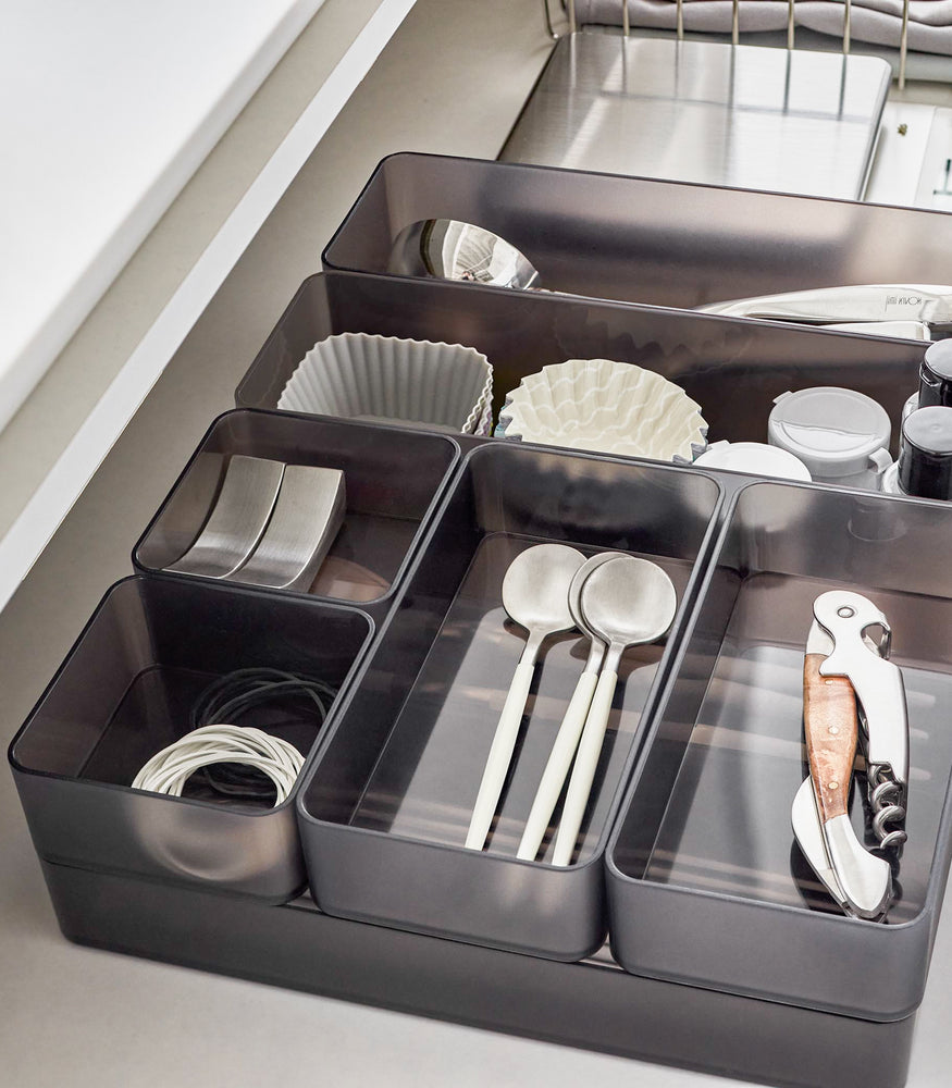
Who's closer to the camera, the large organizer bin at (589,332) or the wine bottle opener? wine bottle opener
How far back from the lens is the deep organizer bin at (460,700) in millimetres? 715
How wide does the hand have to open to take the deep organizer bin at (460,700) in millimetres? 86
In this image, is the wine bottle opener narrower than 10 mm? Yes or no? no
